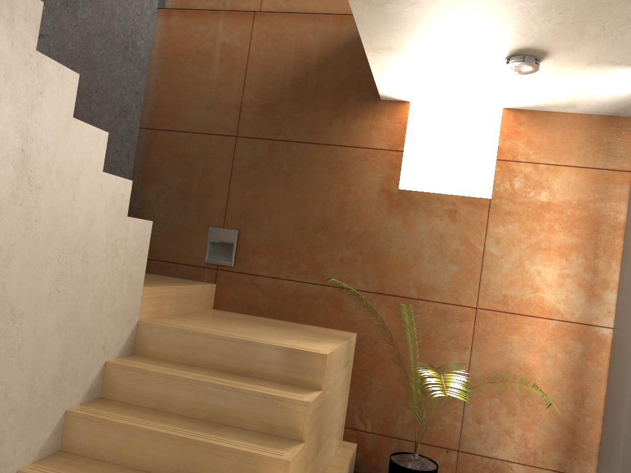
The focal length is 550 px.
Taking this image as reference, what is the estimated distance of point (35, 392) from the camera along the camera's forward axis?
87.9 inches

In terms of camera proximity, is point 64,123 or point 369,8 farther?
point 369,8

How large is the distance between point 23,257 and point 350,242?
6.99 feet

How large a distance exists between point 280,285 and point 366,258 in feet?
2.08

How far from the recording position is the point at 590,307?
3371 mm

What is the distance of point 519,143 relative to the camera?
11.6 ft

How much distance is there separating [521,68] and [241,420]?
87.4 inches

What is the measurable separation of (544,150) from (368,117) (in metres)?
1.16

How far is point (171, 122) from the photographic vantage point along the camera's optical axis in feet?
13.4

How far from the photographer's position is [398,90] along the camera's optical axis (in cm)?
351

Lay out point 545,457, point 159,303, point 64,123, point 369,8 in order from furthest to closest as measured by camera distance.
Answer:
point 545,457 > point 159,303 > point 369,8 > point 64,123

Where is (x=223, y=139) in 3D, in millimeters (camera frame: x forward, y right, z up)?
(3984, -672, 708)

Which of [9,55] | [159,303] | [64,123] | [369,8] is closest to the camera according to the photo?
[9,55]

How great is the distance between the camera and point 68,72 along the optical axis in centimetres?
219

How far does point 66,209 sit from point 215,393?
3.48 feet

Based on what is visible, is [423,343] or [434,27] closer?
[434,27]

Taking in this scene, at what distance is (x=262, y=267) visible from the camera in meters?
3.85

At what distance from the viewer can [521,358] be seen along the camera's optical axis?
3439 mm

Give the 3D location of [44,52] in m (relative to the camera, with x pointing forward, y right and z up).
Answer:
(3.12, -1.55, 1.05)

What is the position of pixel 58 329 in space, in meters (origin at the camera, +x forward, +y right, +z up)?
(2.32, -1.09, -0.40)

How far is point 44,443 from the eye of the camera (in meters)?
2.33

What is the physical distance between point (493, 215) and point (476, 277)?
1.36 ft
